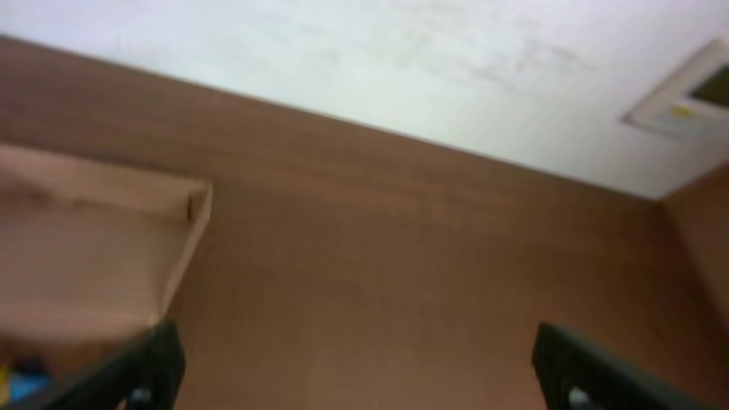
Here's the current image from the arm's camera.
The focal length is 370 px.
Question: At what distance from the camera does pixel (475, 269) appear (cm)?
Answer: 47.3

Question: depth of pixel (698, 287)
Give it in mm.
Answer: 574

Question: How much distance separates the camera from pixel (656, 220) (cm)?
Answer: 63.8

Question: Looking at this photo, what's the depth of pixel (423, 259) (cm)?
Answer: 45.9

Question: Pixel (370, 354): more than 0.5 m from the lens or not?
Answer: No.

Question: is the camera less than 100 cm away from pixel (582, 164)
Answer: Yes.

